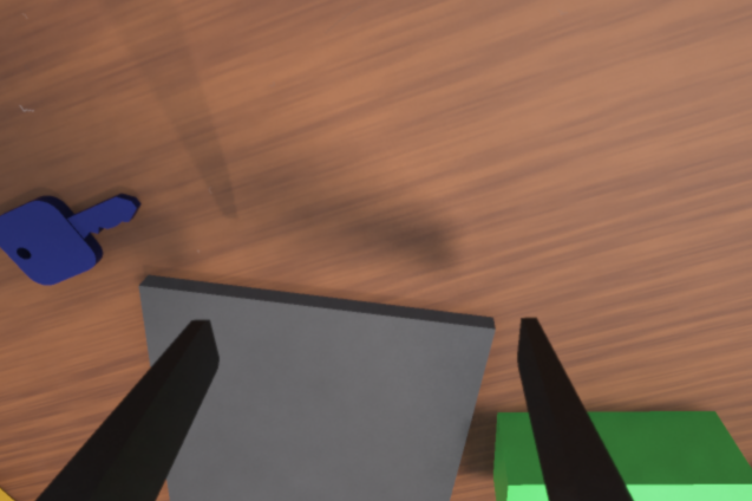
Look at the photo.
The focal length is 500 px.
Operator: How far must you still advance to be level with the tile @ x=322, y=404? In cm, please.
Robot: About 2.7 cm.
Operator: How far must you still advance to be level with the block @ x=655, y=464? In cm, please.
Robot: About 1.1 cm.
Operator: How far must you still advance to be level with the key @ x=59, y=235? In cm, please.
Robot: About 3.0 cm.
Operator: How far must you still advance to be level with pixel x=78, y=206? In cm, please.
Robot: About 3.4 cm.
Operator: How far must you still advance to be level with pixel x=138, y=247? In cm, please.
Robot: About 3.4 cm.
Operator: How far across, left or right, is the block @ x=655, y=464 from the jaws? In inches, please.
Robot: Right 3.4 in.
